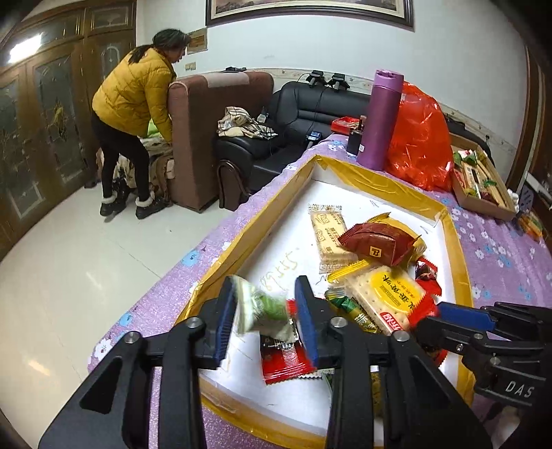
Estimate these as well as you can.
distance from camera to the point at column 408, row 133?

347mm.

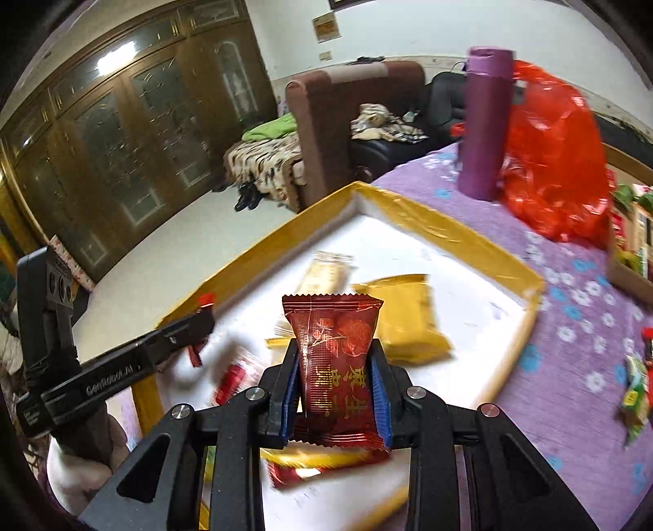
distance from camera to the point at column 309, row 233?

275mm.

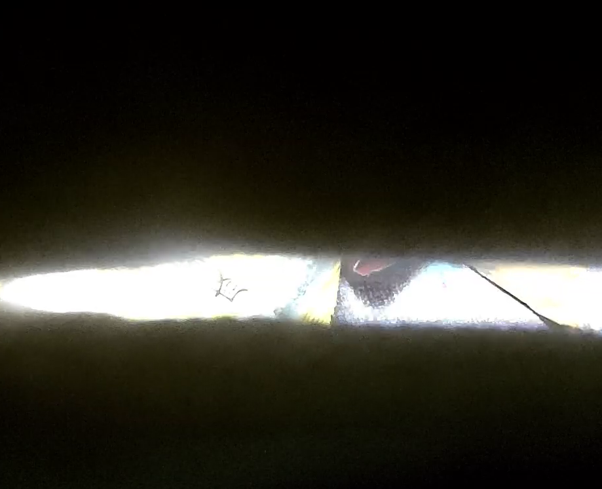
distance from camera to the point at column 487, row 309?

157mm.

